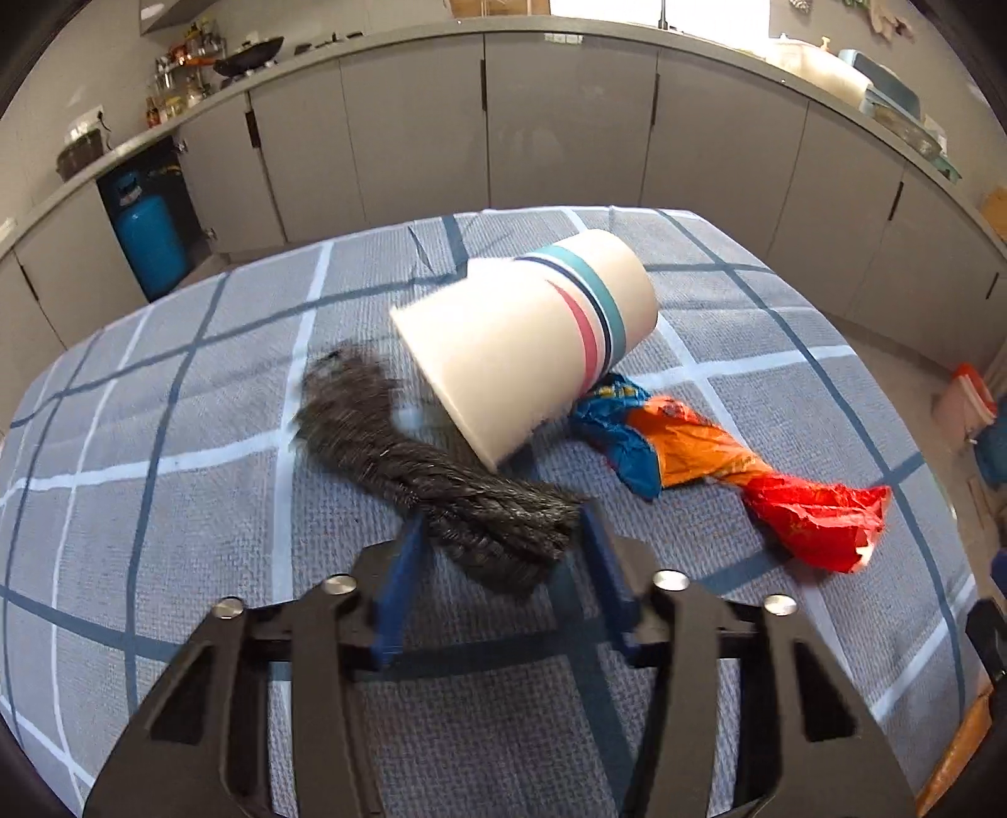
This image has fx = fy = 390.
Can I get the width of the paper cup seen at x=508, y=345?

approx. 54mm

